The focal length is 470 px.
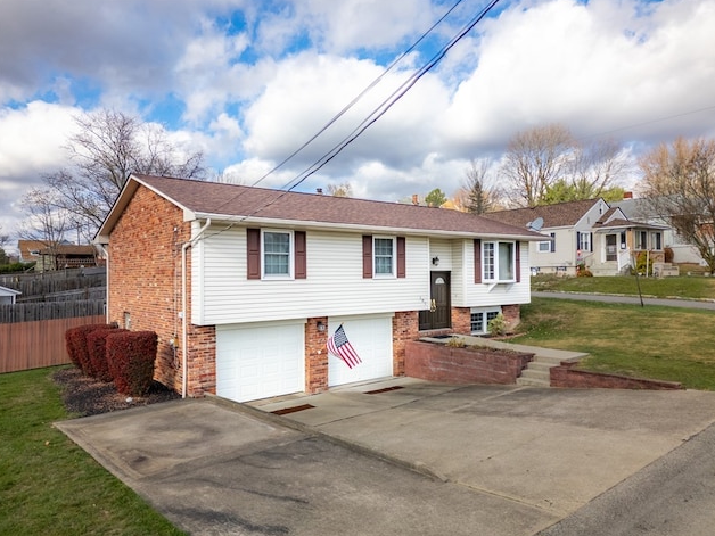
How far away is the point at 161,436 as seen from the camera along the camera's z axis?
25.8 ft

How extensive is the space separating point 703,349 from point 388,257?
8878mm

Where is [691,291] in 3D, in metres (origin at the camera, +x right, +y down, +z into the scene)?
(16.82, 1.21, 23.66)

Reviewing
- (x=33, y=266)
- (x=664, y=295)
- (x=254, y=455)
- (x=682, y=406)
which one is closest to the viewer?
(x=254, y=455)

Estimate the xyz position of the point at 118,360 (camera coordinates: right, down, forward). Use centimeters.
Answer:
(-532, 206, 1052)

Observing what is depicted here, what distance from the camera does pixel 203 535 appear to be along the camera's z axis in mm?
4526

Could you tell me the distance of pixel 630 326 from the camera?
16073mm

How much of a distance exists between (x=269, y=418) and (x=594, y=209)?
112ft

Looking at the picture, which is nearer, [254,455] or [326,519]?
[326,519]

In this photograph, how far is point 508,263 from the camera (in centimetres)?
1778

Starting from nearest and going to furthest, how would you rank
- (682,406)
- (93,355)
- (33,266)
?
(682,406) → (93,355) → (33,266)

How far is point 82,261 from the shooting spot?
43969 mm

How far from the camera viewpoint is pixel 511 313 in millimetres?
18206

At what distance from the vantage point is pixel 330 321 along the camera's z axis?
13652 millimetres

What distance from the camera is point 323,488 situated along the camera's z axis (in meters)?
5.63

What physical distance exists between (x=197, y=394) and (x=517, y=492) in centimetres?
780

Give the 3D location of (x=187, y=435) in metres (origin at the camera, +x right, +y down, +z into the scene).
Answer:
(-2.86, 2.81, 7.92)

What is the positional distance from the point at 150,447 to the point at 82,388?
18.7 ft

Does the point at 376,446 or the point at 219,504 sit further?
the point at 376,446

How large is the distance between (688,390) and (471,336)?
25.4 feet

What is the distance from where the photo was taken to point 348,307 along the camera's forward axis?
13.7m

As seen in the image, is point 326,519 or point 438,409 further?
point 438,409

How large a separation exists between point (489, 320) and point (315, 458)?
40.6 feet
